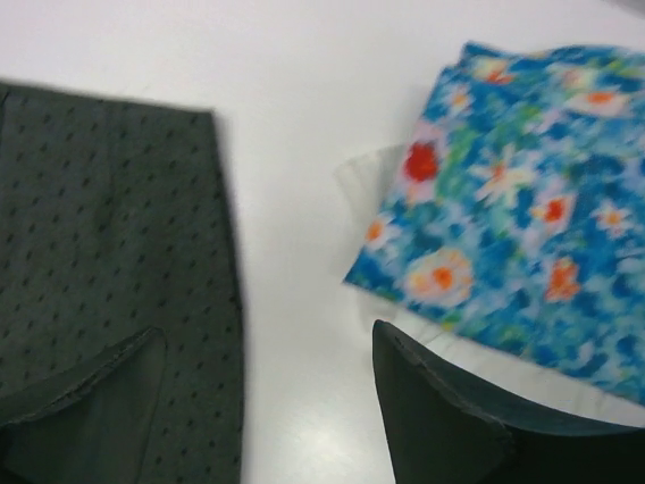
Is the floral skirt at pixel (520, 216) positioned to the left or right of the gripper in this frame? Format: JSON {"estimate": "right"}
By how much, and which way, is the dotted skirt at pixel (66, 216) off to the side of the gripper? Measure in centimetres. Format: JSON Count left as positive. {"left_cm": 16.8}
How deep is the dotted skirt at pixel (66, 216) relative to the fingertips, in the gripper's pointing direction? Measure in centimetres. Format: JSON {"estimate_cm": 18.6}
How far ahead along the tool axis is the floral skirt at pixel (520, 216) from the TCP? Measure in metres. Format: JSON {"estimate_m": 0.115}
